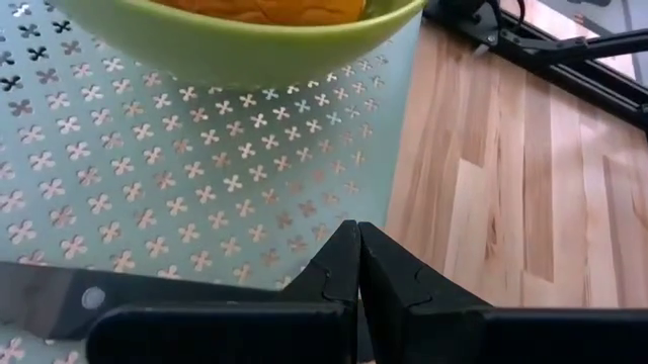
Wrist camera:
In this photo, of the bowl located at x=243, y=46 and the black-handled knife located at x=70, y=301, the one closer to the camera is the bowl.
From the lens, pixel x=488, y=26 is about 18.0 inches away.
Between pixel x=427, y=180 and pixel x=74, y=93, the one lying at greater depth is pixel x=427, y=180.
The distance from the camera to pixel x=509, y=199 comes out to 14.8 inches.
The z-distance from the camera to pixel x=405, y=62 is 7.2 inches.
A string stretched from the black-handled knife located at x=70, y=301 to the bowl located at x=243, y=46 would measure 3.7 inches.
Pixel x=64, y=159 sits 4.5 inches from the camera.
From the lens, pixel x=450, y=64 is about 17.1 inches away.
